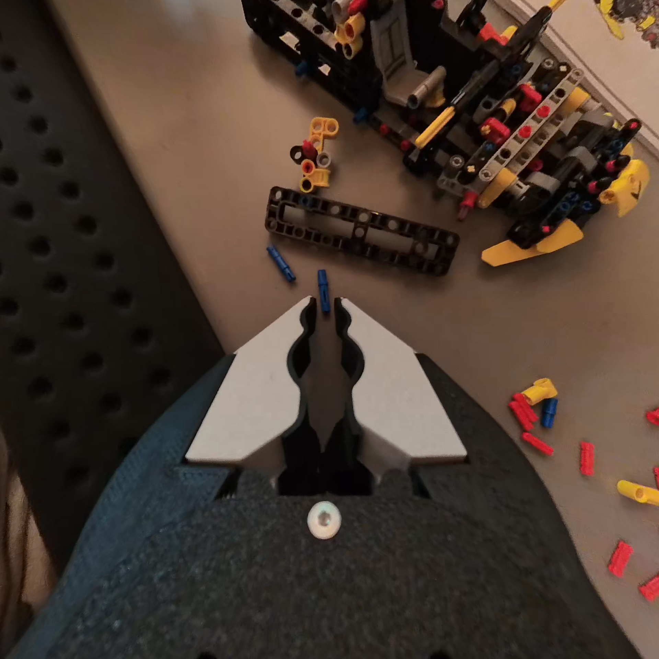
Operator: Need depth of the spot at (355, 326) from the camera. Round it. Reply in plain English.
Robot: The distance between the lens and the spot at (355, 326) is 11 cm.
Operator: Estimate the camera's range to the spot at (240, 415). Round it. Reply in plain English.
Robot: The z-distance from the camera to the spot at (240, 415) is 7 cm.
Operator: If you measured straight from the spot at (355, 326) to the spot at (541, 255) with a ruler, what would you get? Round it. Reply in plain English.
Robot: A straight line from the spot at (355, 326) to the spot at (541, 255) would be 13 cm long.
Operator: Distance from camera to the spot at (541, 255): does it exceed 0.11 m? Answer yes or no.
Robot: yes
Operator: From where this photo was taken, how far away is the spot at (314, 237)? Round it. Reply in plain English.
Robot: Along the camera's viewing axis, the spot at (314, 237) is 15 cm out.
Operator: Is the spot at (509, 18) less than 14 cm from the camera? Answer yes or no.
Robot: no
